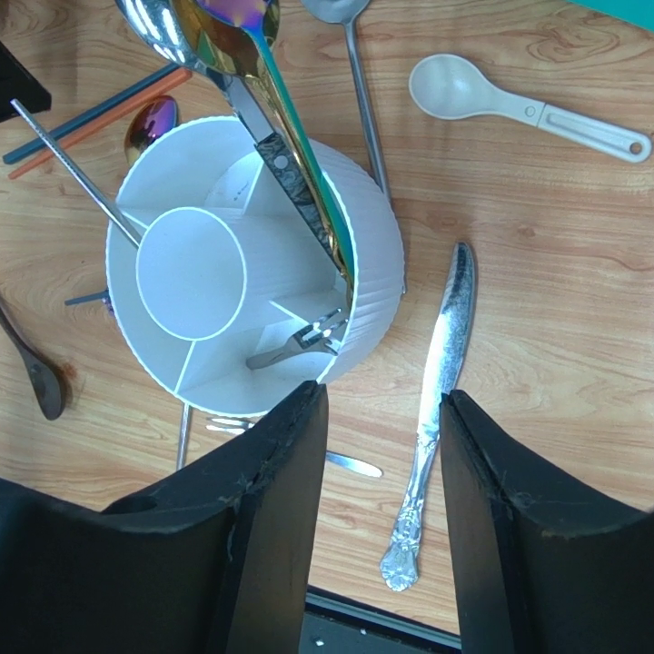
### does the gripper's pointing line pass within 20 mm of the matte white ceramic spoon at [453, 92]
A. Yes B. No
B

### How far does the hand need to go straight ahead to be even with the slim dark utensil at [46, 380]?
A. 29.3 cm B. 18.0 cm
B

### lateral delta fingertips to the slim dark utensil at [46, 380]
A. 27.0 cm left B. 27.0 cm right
A

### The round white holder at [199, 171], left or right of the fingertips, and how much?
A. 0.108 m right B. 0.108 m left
B

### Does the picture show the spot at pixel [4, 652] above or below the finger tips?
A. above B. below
B

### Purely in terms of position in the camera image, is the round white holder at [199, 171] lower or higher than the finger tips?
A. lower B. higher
B

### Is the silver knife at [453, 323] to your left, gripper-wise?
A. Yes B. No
B

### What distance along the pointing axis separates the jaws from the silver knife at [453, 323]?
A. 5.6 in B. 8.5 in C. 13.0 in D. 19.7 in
A

